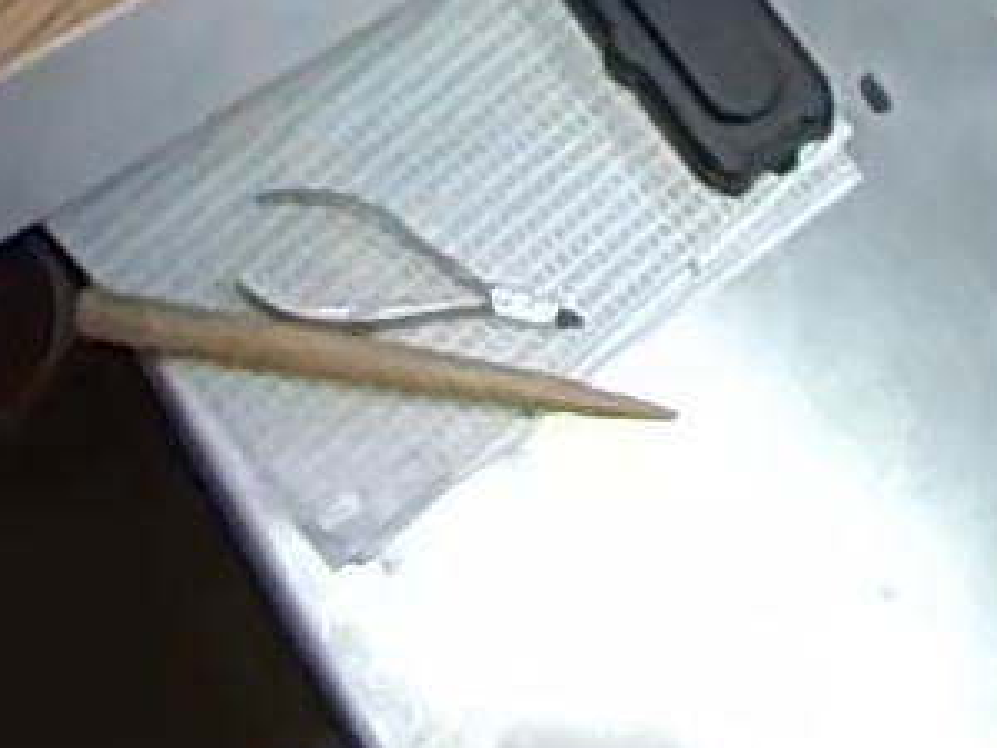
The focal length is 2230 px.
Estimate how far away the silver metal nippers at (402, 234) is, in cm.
68.2
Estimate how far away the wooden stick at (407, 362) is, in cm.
67.1
